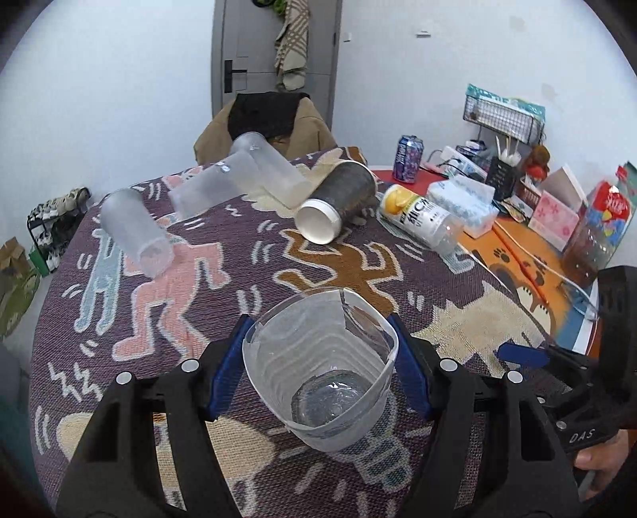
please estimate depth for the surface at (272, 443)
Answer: 14.8 cm
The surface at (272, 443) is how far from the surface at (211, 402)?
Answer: 13.2 cm
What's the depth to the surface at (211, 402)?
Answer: 6.2 cm
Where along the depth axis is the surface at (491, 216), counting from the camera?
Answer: 38.9 cm
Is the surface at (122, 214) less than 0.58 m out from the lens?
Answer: Yes
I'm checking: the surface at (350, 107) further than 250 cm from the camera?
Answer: No
